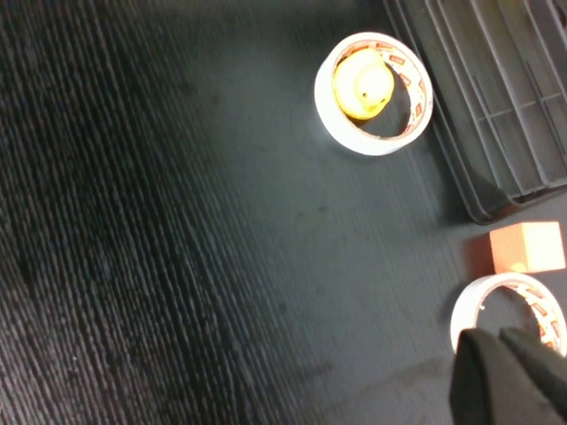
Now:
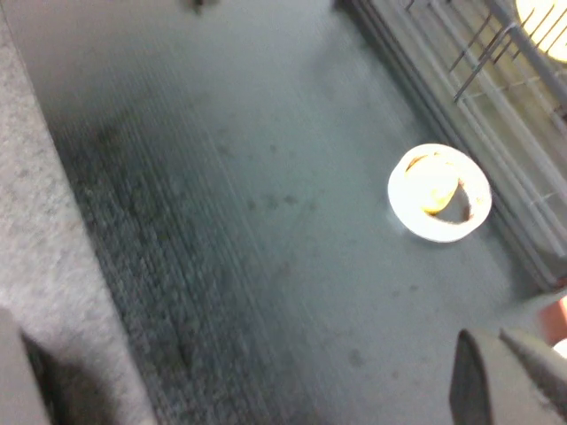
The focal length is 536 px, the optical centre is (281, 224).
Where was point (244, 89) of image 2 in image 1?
out of view
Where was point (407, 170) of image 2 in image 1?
[339, 63]
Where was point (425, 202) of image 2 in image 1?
[353, 107]
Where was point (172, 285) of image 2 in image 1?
[17, 184]
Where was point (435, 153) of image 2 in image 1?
[377, 44]
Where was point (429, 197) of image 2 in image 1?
[358, 102]
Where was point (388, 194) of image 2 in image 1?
[314, 90]
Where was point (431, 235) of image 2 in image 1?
[355, 148]
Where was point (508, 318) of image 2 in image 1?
[425, 250]
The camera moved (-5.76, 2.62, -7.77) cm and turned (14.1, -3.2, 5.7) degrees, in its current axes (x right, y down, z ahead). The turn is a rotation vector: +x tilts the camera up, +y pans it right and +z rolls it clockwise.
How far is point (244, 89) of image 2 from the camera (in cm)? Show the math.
Match in image 1: out of view, so can't triangulate
Depth by eye: about 51.4 cm
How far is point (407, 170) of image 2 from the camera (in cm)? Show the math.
Match in image 1: (339, 63)
Lens distortion: small
With the camera's turn undone = (339, 63) rotated by (-14.1, 3.2, -5.7) degrees = (357, 193)
Shift in x = 357 - 407 = -50 px
Pixels from centre = 357 - 281 = 76 px
Depth = (focal length * move right - pixels from centre * move ahead) / shift = (536 * (-5.76) - 76 * (-7.77)) / (-50) = (-3087.36 - (-590.52)) / (-50) = -2496.84 / (-50) = 49.9 cm
